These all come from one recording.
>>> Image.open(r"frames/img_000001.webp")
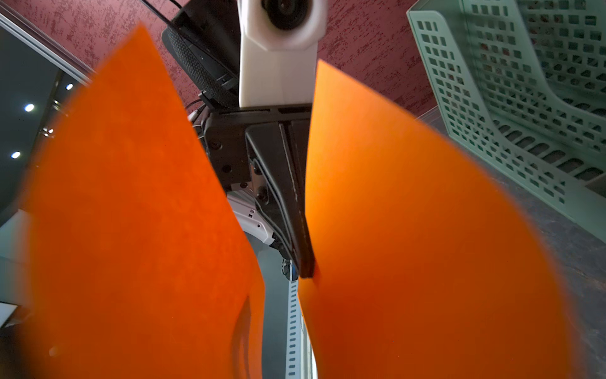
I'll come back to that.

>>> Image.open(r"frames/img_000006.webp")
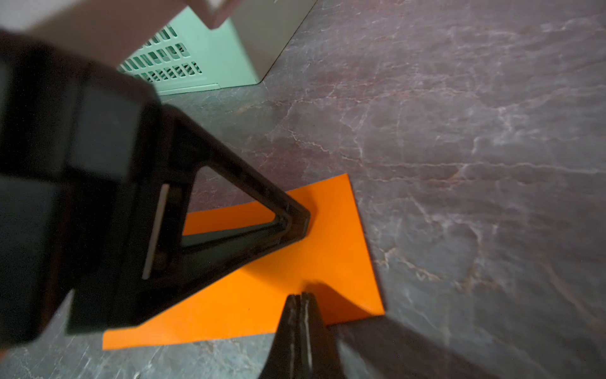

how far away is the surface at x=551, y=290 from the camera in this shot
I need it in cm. 7.6 cm
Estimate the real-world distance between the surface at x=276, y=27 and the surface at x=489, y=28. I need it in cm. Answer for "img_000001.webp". 41.7 cm
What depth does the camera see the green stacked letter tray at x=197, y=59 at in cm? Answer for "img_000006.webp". 25.1 cm
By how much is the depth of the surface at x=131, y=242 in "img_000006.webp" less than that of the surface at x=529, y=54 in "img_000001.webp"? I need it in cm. 23.5 cm
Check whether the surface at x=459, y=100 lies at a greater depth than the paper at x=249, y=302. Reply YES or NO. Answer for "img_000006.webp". YES
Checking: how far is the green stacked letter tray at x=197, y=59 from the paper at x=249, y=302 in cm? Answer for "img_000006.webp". 25.9 cm
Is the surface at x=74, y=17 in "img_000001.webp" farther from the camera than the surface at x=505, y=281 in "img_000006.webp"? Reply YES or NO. YES
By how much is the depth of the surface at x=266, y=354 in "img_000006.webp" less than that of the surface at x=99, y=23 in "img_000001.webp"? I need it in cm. 40.3 cm
